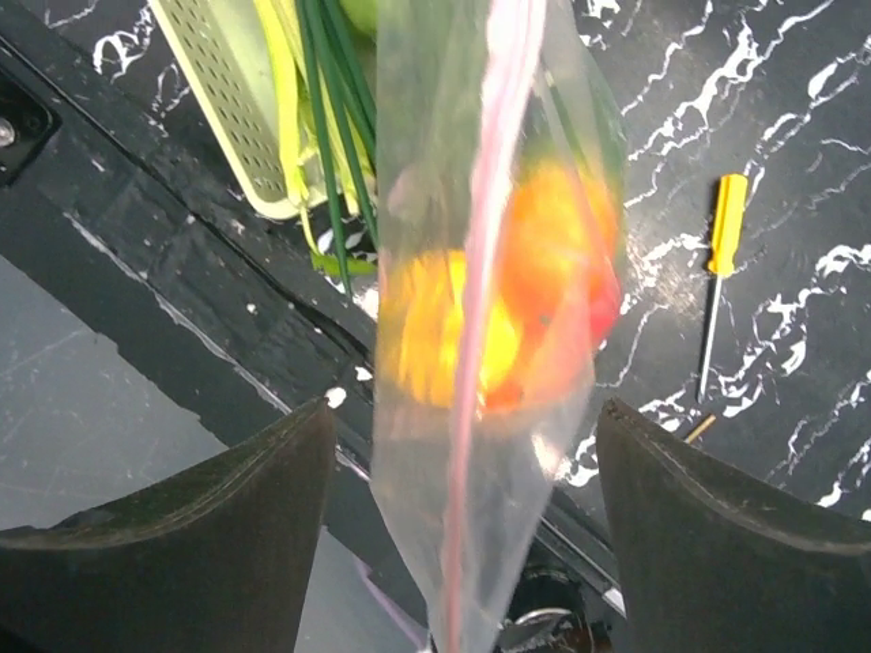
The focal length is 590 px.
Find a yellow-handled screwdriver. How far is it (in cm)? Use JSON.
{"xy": [732, 184], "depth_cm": 40.1}
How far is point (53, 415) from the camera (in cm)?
45.1
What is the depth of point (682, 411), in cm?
44.0
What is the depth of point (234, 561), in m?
0.09
